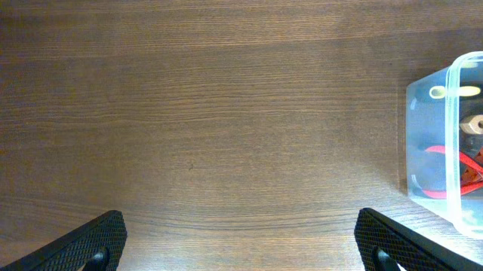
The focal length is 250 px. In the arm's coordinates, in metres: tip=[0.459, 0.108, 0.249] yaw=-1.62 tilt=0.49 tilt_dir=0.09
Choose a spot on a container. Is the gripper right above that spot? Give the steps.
Container: at (445, 96)
Where the gripper would land: (255, 164)
Offset right in the picture ≈ 0.191 m
Offset up in the picture ≈ 0.079 m
Picture right, in the arm's axes = (cos(yaw), sin(yaw)) = (cos(-1.62), sin(-1.62)) = (-0.049, -0.999)
Picture up, in the arm's axes = (-sin(yaw), cos(yaw)) = (0.999, -0.049)
Move = offset right * picture right + offset up * picture up = 0.191 * (-0.049, -0.999) + 0.079 * (0.999, -0.049) = (0.070, -0.195) m
Goal = tip + move = (0.459, 0.108) + (0.070, -0.195) = (0.529, -0.087) m
Length of the move = sqrt(0.070^2 + (-0.195)^2) = 0.207 m
Lined up (within 0.02 m)? 0.207 >= 0.02, so no
